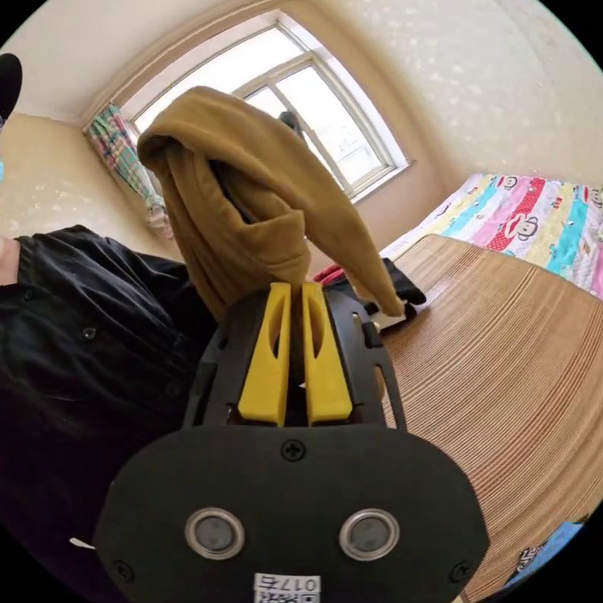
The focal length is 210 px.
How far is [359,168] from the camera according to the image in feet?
5.939

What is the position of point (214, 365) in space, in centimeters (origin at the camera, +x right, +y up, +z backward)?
(-3.2, -2.4, -7.4)

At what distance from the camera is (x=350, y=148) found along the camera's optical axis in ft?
5.631

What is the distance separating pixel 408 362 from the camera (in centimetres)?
67.2

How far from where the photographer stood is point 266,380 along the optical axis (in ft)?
0.230

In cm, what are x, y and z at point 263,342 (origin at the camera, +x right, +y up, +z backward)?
(-1.5, -1.6, -8.2)

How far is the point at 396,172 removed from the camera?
1613 millimetres

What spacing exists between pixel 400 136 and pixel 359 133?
0.412 meters

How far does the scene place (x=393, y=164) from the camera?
5.665 ft

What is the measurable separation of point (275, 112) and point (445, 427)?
2.438 metres

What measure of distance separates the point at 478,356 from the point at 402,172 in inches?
70.52

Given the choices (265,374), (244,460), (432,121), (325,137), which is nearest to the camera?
(244,460)

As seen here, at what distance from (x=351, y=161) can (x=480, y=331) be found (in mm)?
1911

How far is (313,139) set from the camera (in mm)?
1635

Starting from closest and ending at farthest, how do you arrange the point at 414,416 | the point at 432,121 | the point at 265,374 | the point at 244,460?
the point at 244,460
the point at 265,374
the point at 414,416
the point at 432,121

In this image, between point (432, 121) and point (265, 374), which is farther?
point (432, 121)

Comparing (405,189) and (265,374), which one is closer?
(265,374)

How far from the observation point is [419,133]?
1419 mm

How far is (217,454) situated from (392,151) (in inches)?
92.09

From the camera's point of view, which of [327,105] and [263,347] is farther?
[327,105]

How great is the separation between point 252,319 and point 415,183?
222.9 centimetres

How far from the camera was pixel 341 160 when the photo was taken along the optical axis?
5.789 feet

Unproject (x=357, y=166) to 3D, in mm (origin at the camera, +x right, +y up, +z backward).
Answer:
(571, 1324, -1797)
